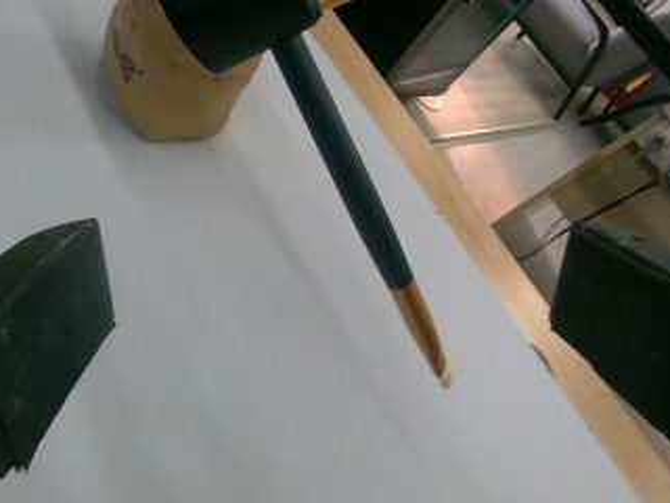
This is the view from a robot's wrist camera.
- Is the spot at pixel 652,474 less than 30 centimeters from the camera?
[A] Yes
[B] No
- B
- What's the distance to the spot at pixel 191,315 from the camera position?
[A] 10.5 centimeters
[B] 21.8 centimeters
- B
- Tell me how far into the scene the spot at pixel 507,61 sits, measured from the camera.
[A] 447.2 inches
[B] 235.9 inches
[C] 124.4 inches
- C
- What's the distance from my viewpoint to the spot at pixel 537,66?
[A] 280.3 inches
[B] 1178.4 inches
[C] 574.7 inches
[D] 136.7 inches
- D
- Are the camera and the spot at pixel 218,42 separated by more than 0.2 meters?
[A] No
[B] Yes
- A
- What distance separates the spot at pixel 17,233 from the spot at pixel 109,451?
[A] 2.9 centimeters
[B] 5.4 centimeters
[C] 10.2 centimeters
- C
